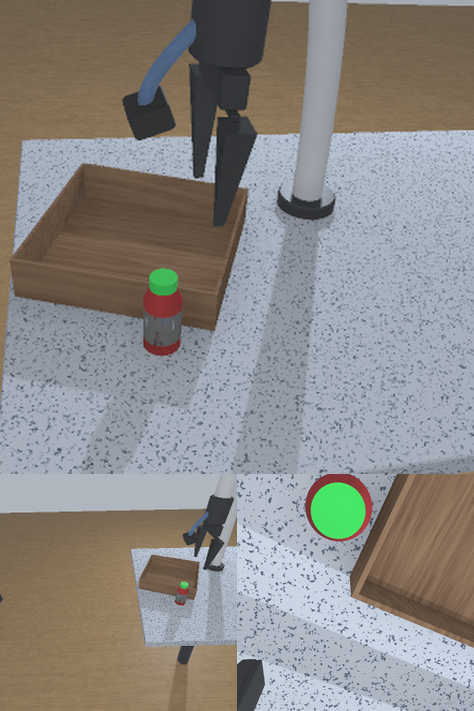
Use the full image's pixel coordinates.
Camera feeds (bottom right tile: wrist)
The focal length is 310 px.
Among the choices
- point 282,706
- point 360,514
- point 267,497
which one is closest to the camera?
point 360,514

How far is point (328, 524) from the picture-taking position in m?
0.173

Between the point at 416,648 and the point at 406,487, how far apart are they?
164 millimetres

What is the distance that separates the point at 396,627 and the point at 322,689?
0.332 feet

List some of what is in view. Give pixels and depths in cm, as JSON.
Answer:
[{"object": "bottle", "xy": [338, 507], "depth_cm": 17.0}]

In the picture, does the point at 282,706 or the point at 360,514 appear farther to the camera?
the point at 282,706

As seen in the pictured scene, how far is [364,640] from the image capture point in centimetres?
30.4

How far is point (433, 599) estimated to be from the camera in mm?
289

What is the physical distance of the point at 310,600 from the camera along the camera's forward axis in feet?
0.946

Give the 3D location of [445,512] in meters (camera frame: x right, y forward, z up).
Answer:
(0.077, 0.264, 0.068)

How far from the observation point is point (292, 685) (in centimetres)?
31.7

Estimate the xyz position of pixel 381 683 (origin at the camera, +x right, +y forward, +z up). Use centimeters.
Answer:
(2.7, 32.0, -9.4)

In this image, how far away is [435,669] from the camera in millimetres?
317

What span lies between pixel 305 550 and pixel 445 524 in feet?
0.405

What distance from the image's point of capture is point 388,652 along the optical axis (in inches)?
12.16

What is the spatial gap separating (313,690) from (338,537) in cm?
19.9

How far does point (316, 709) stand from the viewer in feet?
1.075
